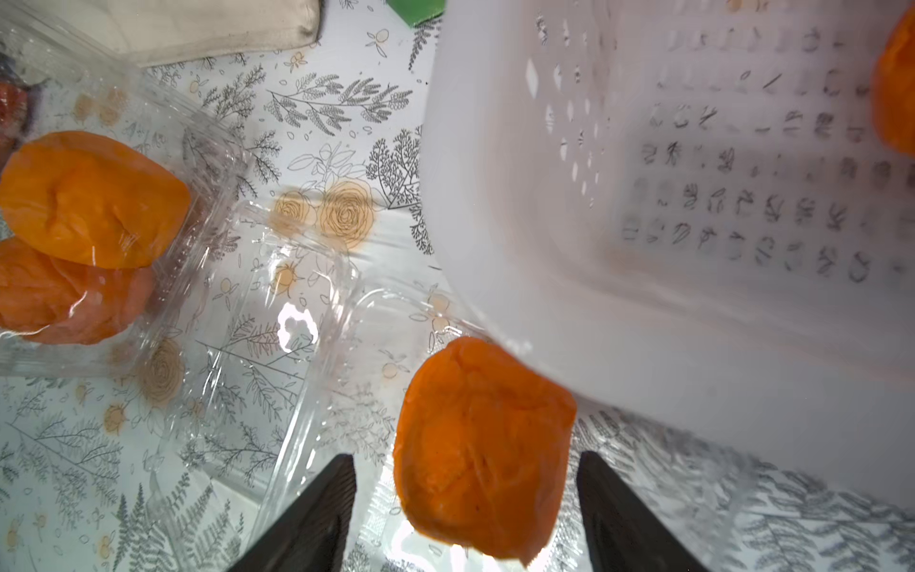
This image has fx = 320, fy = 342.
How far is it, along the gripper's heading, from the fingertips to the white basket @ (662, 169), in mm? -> 86 mm.
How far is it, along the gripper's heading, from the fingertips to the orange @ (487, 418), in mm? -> 11 mm.
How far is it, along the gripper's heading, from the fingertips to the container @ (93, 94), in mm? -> 255 mm.
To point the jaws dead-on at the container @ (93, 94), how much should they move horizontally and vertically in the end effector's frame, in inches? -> It's 12.7 in left and 4.1 in up.
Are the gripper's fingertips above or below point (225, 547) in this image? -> In the image, the gripper's fingertips are above point (225, 547).
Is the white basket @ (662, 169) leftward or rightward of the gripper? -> right
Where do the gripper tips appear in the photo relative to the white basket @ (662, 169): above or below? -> In the photo, the gripper tips are below the white basket @ (662, 169).
